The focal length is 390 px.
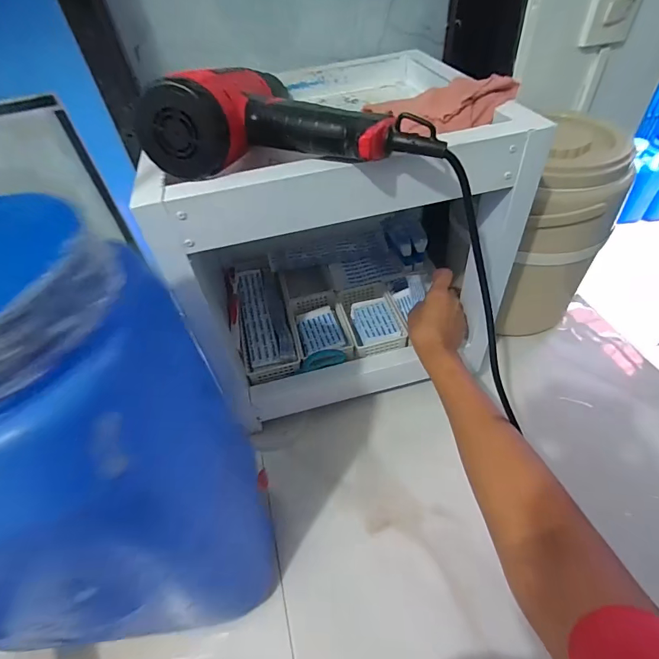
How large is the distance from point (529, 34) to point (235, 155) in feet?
1.540

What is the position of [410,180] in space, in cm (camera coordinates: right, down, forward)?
(7.0, -12.9, 33.8)

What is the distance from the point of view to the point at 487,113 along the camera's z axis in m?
0.375

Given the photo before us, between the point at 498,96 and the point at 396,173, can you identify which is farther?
the point at 498,96

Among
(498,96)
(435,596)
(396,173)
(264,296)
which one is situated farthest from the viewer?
(264,296)

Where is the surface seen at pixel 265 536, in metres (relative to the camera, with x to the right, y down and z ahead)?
(-0.069, 0.223, 0.422)

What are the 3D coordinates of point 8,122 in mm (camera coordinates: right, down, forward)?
(-381, -245, 464)

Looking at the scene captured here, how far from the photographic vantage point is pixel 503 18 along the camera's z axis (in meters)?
0.512

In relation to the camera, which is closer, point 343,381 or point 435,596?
point 435,596

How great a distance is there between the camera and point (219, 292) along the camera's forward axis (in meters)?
0.635

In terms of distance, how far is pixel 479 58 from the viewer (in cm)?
54.8

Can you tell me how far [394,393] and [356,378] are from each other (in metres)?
0.072

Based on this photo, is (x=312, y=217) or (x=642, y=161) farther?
(x=642, y=161)

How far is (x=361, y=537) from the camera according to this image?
0.458 meters

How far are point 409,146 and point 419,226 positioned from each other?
13.21 inches

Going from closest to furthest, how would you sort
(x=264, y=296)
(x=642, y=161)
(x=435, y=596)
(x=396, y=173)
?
(x=396, y=173) → (x=435, y=596) → (x=264, y=296) → (x=642, y=161)

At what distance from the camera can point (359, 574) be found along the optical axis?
439 mm

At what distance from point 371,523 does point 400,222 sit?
447mm

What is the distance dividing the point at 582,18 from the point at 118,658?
0.926 meters

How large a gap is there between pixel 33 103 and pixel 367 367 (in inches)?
20.04

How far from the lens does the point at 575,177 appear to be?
0.481 meters

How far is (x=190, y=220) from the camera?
31.9 cm

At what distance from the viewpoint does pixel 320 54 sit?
0.533 m
